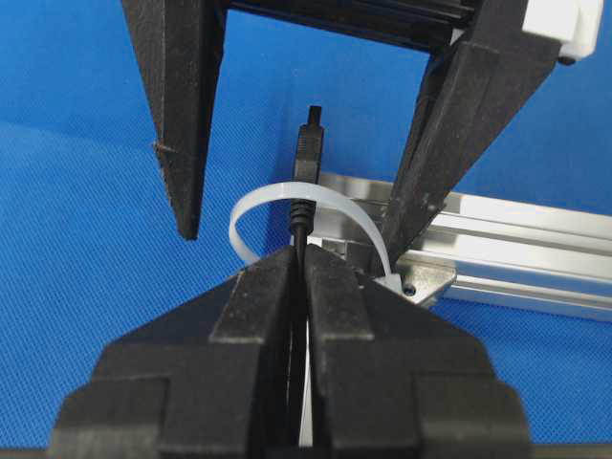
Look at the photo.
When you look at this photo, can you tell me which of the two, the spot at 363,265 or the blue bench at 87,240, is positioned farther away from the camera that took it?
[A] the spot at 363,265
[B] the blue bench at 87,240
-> B
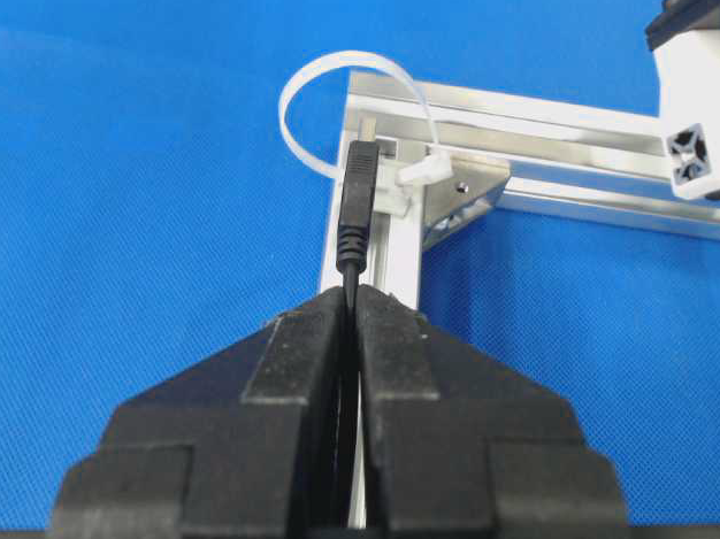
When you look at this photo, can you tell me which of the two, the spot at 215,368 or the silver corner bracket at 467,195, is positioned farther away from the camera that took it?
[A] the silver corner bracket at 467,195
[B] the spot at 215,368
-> A
